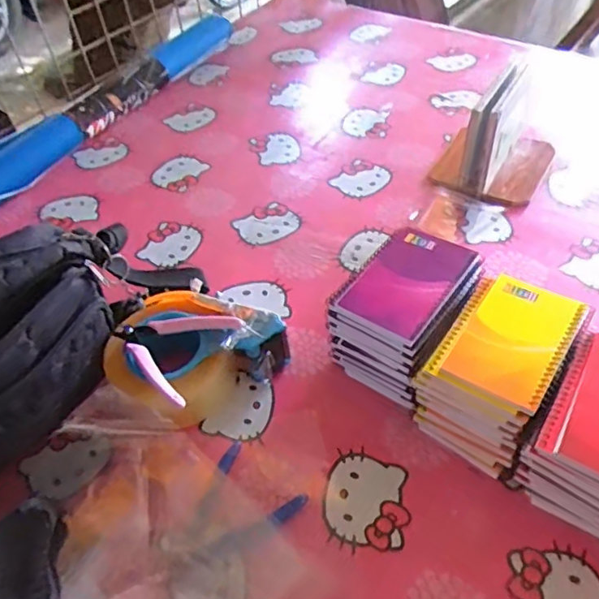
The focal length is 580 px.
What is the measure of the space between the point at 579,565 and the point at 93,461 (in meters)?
0.422

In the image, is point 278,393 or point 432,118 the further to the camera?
point 432,118

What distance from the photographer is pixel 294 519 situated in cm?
47.6

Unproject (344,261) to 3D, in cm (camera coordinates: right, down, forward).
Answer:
(5.3, -4.4, 68.9)

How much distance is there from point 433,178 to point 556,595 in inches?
20.51

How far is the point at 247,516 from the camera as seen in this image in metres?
0.478

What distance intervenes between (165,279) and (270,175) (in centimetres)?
23.1

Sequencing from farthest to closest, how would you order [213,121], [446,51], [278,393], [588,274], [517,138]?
[446,51]
[213,121]
[517,138]
[588,274]
[278,393]

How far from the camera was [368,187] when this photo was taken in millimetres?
795

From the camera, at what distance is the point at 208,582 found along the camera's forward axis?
1.468 feet

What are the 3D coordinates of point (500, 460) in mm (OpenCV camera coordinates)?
(173, 139, 491)

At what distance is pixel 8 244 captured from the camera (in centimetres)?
49.2

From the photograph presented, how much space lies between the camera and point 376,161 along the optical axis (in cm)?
83.3

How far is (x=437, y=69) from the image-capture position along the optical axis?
995 mm

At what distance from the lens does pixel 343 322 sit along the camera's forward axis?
0.558 metres

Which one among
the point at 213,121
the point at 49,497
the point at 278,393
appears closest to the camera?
the point at 49,497

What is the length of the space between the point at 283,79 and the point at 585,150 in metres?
0.503

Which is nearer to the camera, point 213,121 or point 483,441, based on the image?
point 483,441

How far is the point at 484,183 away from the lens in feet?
2.438

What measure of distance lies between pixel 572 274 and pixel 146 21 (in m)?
0.865

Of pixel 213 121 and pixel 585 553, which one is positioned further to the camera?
pixel 213 121

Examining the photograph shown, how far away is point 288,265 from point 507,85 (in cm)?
34.1

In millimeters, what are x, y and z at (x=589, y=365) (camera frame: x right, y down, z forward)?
(235, 54, 469)
